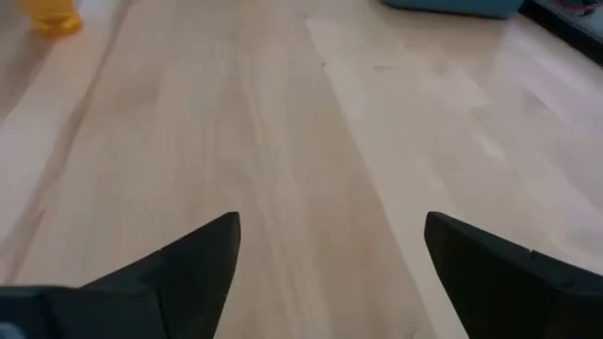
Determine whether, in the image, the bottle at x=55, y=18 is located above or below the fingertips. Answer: The bottle at x=55, y=18 appears above the fingertips in the image.
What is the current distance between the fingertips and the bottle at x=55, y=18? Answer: That's about 12.5 in.
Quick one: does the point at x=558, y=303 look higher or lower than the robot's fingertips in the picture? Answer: In the picture, the point at x=558, y=303 appears lower than the robot's fingertips.
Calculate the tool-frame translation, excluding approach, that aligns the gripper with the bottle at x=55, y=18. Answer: Move the gripper 9.1 in to the left and 3.5 in up.
